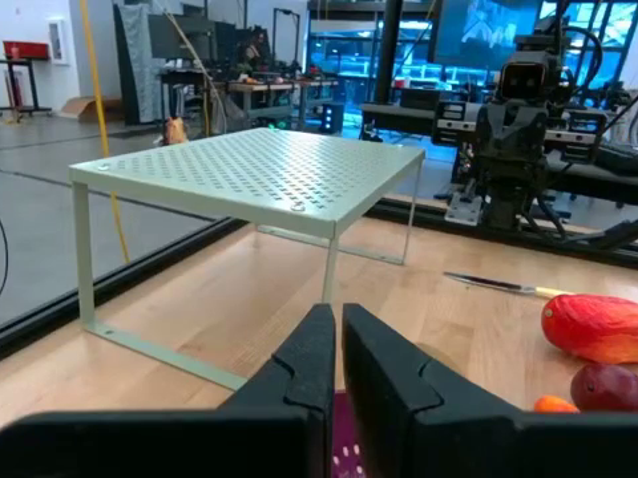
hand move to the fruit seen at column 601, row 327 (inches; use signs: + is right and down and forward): 10.1, 5.5, 8.9
